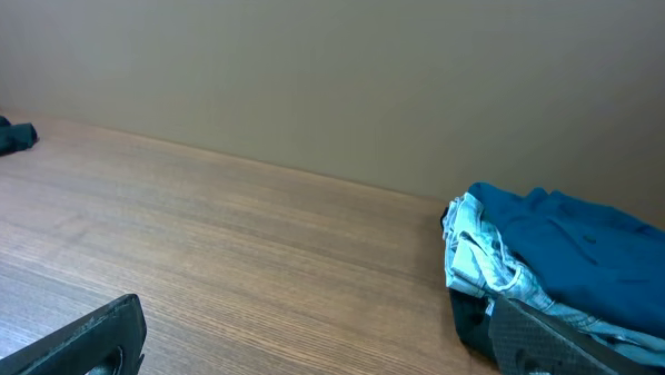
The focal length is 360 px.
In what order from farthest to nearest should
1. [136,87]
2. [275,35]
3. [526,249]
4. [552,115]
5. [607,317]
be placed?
[136,87], [275,35], [552,115], [526,249], [607,317]

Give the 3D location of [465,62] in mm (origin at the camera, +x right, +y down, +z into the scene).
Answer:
(190, -178, 515)

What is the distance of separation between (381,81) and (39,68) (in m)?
0.713

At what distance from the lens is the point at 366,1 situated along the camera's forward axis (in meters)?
0.515

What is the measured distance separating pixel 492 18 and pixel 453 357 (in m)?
0.424

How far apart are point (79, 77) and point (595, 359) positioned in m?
0.890

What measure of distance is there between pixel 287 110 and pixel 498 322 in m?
0.567

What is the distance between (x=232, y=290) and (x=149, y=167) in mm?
341

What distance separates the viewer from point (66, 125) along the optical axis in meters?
0.729

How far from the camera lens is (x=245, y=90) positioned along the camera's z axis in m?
0.627

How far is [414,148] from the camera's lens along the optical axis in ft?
1.941

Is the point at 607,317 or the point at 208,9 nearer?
the point at 607,317

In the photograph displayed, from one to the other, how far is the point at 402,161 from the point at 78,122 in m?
0.681

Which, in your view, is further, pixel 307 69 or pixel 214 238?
pixel 307 69

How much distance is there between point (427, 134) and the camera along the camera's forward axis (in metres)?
0.575

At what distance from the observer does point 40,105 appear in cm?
76.9

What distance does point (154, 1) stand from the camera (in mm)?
601

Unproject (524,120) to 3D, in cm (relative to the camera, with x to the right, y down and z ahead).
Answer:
(28.1, -9.8, 52.8)

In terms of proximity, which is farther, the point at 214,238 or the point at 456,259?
the point at 214,238

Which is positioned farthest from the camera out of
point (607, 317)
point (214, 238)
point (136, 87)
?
point (136, 87)

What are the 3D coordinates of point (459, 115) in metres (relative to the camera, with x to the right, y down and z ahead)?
(0.194, -0.110, 0.549)

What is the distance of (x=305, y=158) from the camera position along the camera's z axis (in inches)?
25.73

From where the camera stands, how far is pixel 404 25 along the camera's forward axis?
0.515 meters
